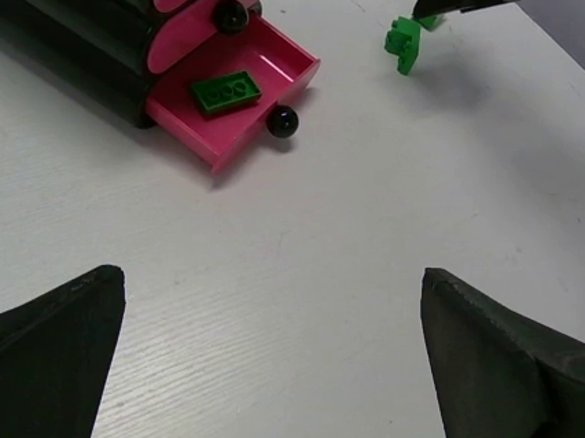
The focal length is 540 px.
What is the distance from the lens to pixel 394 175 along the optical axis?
1.768ft

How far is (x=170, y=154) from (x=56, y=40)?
0.131m

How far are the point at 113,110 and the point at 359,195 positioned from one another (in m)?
0.235

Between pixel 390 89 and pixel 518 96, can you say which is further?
pixel 518 96

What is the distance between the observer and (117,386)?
362mm

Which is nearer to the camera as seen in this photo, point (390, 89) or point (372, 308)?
point (372, 308)

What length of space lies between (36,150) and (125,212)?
94 mm

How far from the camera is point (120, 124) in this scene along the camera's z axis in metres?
0.482

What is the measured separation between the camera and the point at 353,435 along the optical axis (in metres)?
0.387

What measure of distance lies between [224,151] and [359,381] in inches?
8.40

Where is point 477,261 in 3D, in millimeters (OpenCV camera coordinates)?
(173, 40, 506)

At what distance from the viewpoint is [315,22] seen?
0.642m

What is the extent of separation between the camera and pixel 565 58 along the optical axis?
751 millimetres

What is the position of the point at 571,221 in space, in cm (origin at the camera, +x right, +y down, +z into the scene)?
(29.6, 0.3, 57.0)

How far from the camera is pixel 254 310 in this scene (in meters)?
0.419

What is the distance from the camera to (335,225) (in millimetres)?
485

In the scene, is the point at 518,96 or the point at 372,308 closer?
the point at 372,308

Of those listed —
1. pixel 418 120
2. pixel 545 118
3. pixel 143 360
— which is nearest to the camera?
pixel 143 360

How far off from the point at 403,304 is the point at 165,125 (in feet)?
0.833

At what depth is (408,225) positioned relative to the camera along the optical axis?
508 mm

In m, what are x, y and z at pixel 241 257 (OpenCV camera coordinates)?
(-0.042, 0.031, 0.441)

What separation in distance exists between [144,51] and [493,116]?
42.0cm

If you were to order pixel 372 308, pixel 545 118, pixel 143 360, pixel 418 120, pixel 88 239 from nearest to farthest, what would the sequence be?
pixel 143 360 → pixel 88 239 → pixel 372 308 → pixel 418 120 → pixel 545 118
